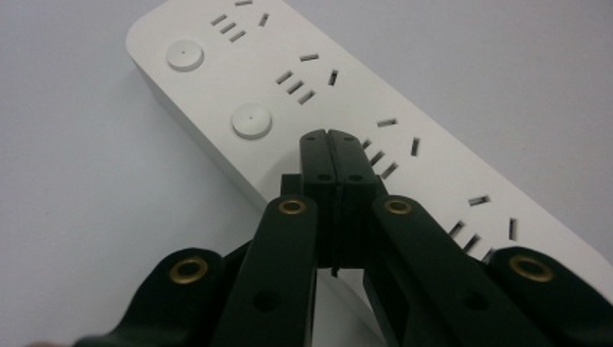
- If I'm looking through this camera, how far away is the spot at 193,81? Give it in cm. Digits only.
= 12
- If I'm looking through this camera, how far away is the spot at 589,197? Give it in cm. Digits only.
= 14
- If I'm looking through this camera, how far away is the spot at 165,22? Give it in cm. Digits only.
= 13
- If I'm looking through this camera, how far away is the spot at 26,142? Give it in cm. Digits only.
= 15
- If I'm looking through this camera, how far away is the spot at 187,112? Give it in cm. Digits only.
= 12
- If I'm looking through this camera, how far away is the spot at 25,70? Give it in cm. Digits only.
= 16
